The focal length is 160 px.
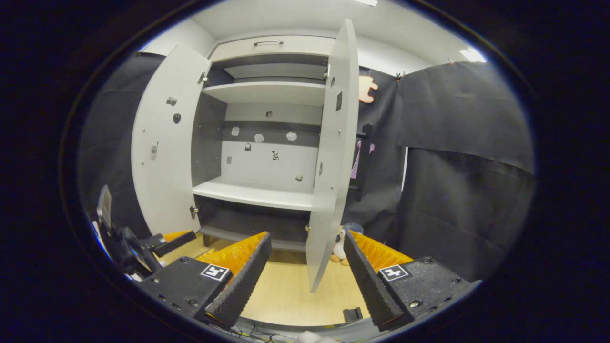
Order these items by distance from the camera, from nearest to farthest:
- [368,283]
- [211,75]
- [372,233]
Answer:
[368,283] → [211,75] → [372,233]

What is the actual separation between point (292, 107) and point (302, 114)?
62mm

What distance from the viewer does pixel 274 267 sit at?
53.3cm

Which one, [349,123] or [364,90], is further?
[364,90]

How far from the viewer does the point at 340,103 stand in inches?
9.44

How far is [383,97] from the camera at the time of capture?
86.6cm

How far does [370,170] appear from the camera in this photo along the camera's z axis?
0.971 metres

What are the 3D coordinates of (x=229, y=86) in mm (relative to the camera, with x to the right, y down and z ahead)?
(-280, -373, 424)

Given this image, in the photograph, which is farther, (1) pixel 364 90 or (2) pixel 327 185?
(1) pixel 364 90

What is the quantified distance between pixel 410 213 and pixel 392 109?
33.09 inches

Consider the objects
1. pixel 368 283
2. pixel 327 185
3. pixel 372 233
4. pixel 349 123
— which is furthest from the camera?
pixel 372 233

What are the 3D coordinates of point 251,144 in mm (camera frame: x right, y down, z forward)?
(-264, -172, 701)

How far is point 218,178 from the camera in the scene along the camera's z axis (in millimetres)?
674

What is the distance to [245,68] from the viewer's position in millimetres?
505

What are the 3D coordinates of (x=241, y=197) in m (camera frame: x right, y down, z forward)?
(-0.224, 0.091, 0.501)

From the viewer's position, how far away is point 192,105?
381mm

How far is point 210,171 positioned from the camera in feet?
2.035

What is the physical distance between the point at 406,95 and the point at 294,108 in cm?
87.6

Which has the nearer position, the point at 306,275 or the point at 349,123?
the point at 349,123

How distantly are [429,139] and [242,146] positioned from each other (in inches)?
41.37

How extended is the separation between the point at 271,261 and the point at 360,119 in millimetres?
1040

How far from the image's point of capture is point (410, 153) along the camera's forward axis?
2.772 ft

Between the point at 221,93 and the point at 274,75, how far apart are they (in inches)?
11.95
